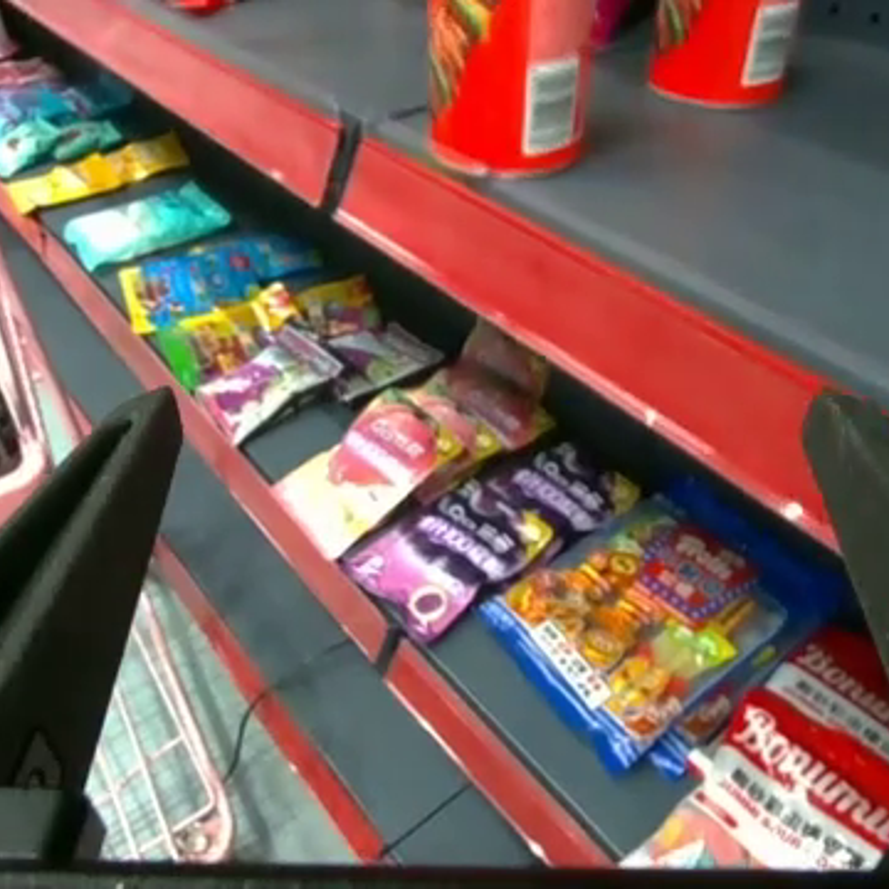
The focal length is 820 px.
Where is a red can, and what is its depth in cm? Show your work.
Location: (727, 38)
Edges: (653, 54), (786, 54)
Span in pixels = 786 - 653 = 133 px
Real span: about 6.0 cm
Depth = focal length * real span / span in pixels = 820 * 6.0 / 133 = 37.0 cm
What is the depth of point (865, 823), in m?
0.516
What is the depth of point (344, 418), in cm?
87.5
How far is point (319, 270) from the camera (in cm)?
108.9
